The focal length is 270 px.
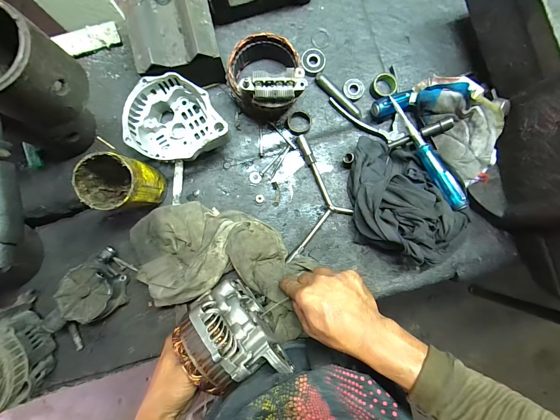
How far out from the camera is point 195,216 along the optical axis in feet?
1.366

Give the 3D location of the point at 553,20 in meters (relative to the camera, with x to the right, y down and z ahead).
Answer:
(0.320, -0.222, 0.313)

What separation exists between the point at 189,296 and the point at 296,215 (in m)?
0.213

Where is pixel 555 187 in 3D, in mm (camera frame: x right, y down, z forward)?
(340, -27, 331)

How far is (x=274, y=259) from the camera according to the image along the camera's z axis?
1.382 ft

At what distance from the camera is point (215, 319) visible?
0.338 meters

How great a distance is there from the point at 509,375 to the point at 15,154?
202.7cm

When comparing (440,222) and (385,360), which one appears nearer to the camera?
(385,360)

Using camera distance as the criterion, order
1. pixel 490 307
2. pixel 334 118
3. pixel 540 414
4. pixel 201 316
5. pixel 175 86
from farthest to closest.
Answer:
1. pixel 490 307
2. pixel 334 118
3. pixel 175 86
4. pixel 201 316
5. pixel 540 414

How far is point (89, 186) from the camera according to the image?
364 mm

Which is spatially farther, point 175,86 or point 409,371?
point 175,86

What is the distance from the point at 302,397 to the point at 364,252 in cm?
24.0

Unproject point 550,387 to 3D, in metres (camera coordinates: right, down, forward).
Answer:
(1.382, 0.907, 1.370)

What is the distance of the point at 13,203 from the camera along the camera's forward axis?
221 millimetres

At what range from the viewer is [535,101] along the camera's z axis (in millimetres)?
336

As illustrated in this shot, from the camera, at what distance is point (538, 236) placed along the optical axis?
391 mm

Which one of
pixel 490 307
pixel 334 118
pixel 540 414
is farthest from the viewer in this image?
pixel 490 307

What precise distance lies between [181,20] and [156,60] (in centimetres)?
6.8

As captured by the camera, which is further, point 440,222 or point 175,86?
point 175,86

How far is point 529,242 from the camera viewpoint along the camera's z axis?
40.9 cm

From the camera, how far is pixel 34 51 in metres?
0.232

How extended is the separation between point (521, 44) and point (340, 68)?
241 millimetres

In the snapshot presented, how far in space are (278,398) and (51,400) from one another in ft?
5.396
